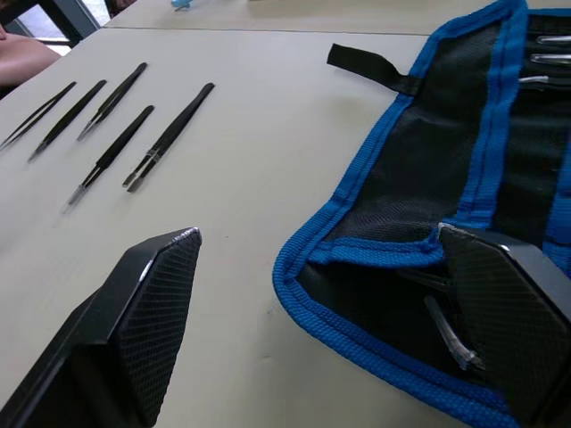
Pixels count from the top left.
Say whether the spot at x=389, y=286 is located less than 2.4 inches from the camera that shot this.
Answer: no
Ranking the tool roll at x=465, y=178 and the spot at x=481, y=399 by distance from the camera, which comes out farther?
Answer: the tool roll at x=465, y=178
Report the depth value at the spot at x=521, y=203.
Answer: 127 millimeters
